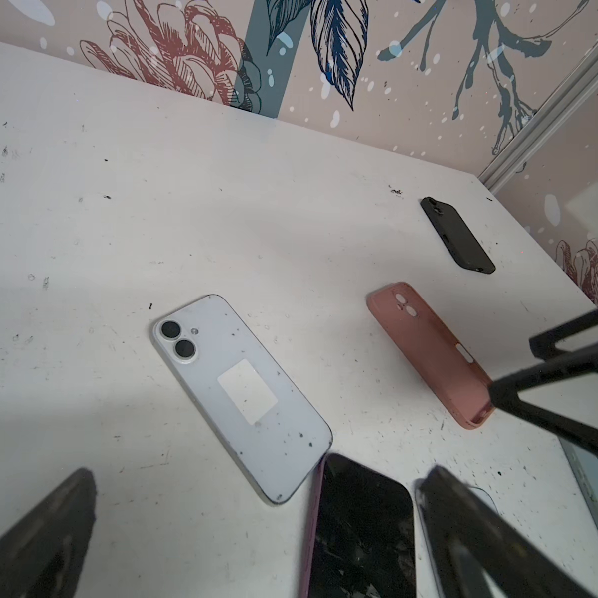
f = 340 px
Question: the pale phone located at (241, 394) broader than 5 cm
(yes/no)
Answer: yes

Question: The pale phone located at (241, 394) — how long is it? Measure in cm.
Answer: around 14.5 cm

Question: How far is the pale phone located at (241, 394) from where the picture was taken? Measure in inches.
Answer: around 9.5 in

